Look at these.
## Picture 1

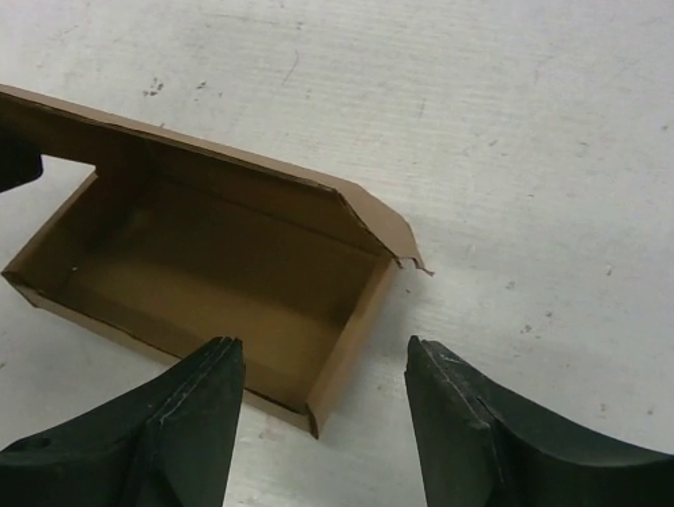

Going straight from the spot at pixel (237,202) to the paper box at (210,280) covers 4 cm.
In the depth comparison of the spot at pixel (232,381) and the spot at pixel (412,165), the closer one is the spot at pixel (232,381).
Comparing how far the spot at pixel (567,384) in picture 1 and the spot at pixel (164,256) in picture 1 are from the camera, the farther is the spot at pixel (164,256) in picture 1.
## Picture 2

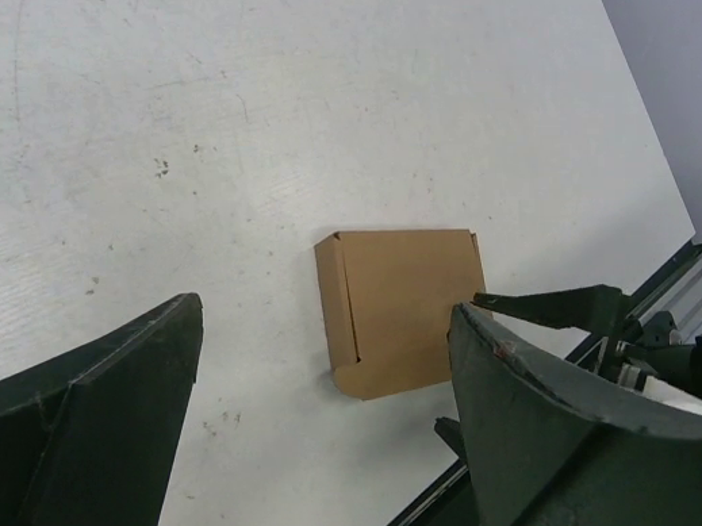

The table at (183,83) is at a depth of 32 cm.
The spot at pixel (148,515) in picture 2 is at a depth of 11 cm.
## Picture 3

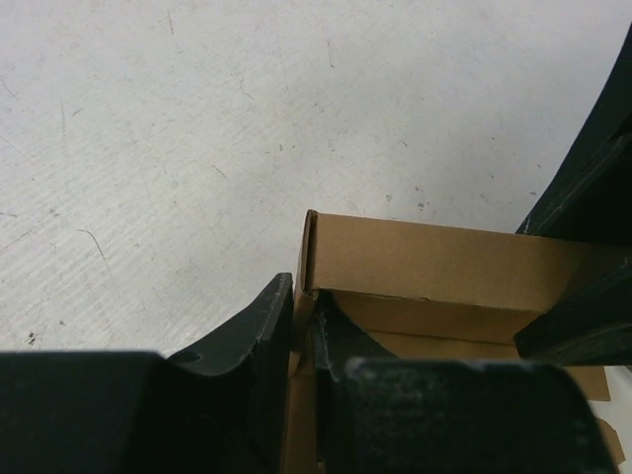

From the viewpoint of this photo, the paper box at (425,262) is 11 cm away.
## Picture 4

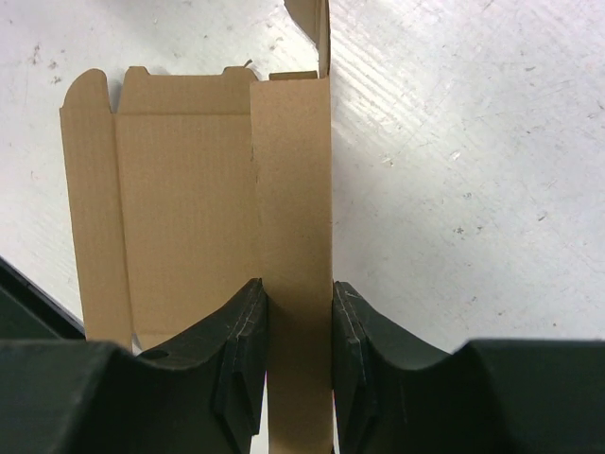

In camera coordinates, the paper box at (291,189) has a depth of 11 cm.
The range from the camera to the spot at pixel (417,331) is 20 cm.
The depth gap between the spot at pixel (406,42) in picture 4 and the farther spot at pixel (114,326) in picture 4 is 4 cm.
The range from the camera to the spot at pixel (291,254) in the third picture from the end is 35 cm.
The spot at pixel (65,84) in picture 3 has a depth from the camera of 21 cm.
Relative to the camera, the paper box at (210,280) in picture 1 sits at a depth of 22 cm.
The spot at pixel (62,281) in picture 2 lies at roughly 27 cm from the camera.
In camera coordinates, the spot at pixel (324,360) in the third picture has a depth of 7 cm.
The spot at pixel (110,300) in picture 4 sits 21 cm from the camera.
